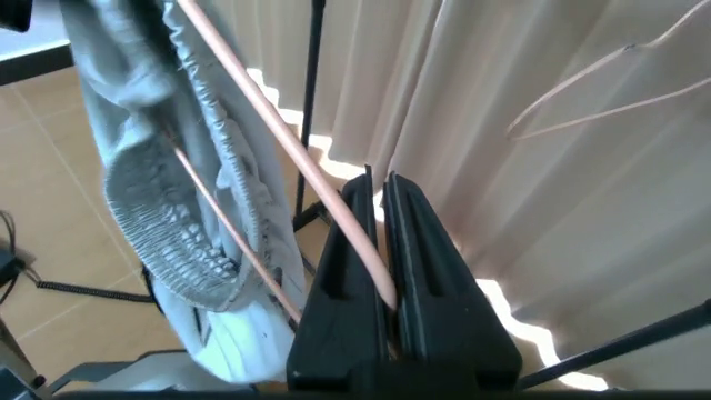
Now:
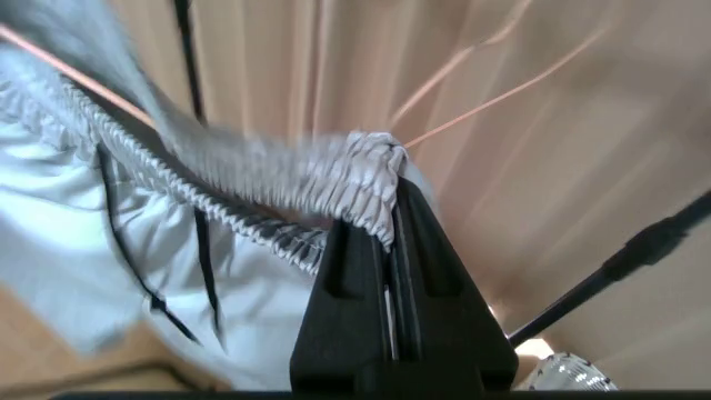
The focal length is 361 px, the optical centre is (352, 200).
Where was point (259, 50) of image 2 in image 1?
[383, 36]
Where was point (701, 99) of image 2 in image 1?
out of view
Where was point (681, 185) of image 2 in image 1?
out of view
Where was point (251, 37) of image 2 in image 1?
[379, 22]
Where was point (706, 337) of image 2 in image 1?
out of view
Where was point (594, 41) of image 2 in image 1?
out of view
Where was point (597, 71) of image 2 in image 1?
out of view
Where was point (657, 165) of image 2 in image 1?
out of view
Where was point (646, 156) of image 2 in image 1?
out of view
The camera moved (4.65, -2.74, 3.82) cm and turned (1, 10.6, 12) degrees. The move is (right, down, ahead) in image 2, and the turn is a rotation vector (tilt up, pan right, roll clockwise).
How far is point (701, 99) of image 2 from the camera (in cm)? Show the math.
In image 1: out of view, so can't triangulate
Depth ≈ 52.0 cm
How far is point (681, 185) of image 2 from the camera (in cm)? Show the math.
In image 1: out of view, so can't triangulate
Depth ≈ 62.2 cm
